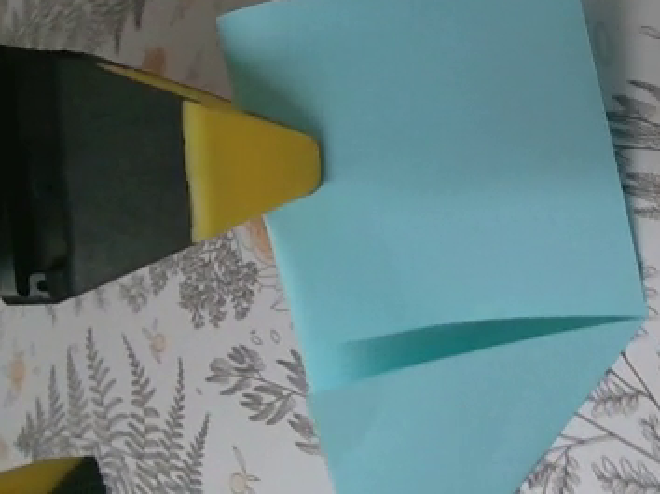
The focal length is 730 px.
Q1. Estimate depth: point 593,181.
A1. 18.4 cm

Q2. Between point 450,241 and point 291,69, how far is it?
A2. 6.3 cm

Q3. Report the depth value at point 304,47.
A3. 19.7 cm

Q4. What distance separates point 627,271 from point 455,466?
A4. 7.1 cm

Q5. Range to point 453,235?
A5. 19.5 cm

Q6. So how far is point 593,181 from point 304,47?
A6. 8.5 cm

